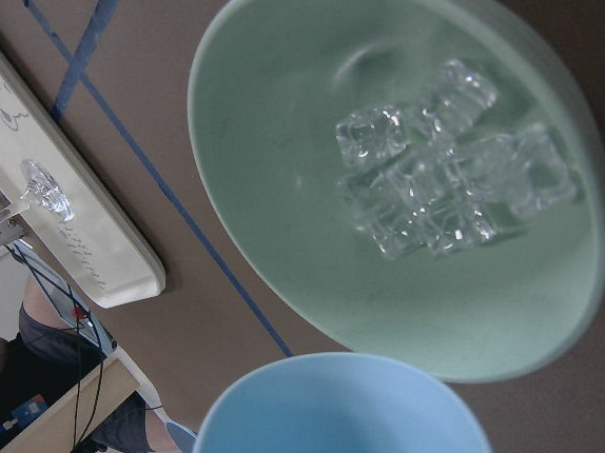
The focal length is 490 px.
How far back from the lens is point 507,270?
172 mm.
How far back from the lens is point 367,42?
161 mm.
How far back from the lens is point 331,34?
157 mm.
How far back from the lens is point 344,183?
201 mm.
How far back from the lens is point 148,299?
489 mm.
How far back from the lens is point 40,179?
460 mm.
